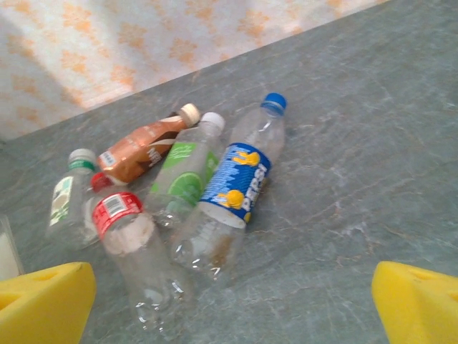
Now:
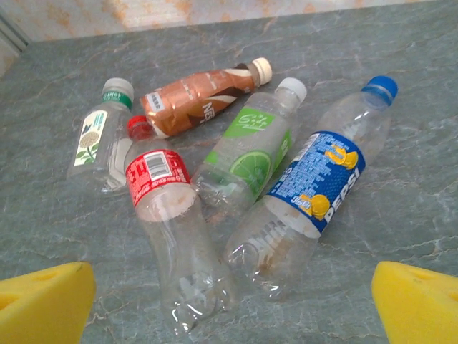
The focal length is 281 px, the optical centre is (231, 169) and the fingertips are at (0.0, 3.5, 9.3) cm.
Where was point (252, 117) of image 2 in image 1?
[180, 149]
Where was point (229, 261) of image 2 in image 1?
[177, 261]
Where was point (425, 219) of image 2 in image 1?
[327, 189]
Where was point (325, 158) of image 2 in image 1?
[232, 162]
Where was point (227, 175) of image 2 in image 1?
[167, 197]
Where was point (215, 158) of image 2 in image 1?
[156, 186]
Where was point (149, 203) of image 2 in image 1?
[111, 235]
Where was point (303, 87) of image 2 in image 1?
[218, 116]
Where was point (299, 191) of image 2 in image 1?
[217, 191]
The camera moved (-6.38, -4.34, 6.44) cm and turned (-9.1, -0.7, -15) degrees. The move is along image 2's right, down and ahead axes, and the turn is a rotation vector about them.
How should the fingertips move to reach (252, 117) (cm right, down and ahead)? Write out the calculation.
In image 1: (180, 149)
Lens distortion: small
With the camera's turn undone = (180, 149) rotated by (9.1, 0.7, 15) degrees = (195, 91)
Shift in x = 195 - 252 = -57 px
Pixels from centre = 195 - 231 = -36 px
Depth = (focal length * move right - pixels from centre * move ahead) / shift = (281 * (-6.38) - (-36) * 6.44) / (-57) = (-1792.78 - (-231.84)) / (-57) = -1560.94 / (-57) = 27.4 cm
Right of the camera = (x - centre x) * depth / focal length = (252 - 231) * 27.4 / 281 = 2.0 cm
Down from the camera = (y - centre y) * depth / focal length = (117 - 169) * 27.4 / 281 = -5.1 cm
From the fingertips = (right, down, depth) - fingertips = (2.0, -5.1, 27.4) - (0.0, 3.5, 9.3) = (2.0, -8.6, 18.1) cm
Is that point where the fingertips would close? no
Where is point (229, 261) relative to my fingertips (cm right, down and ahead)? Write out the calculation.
In image 1: (177, 261)
Lens distortion: small
With the camera's turn undone = (177, 261) rotated by (9.1, 0.7, 15) degrees = (167, 198)
Shift in y = 198 - 261 = -63 px
Pixels from centre = 198 - 169 = 29 px
Depth = (focal length * move down - pixels from centre * move ahead) / shift = (281 * (-4.34) - 29 * 6.44) / (-63) = (-1219.54 - 186.76) / (-63) = -1406.3 / (-63) = 22.3 cm
Right of the camera = (x - centre x) * depth / focal length = (229 - 231) * 22.3 / 281 = -0.2 cm
Down from the camera = (y - centre y) * depth / focal length = (261 - 169) * 22.3 / 281 = 7.3 cm
From the fingertips = (right, down, depth) - fingertips = (-0.2, 7.3, 22.3) - (0.0, 3.5, 9.3) = (-0.2, 3.8, 13.0) cm
Is that point where the fingertips would close? no
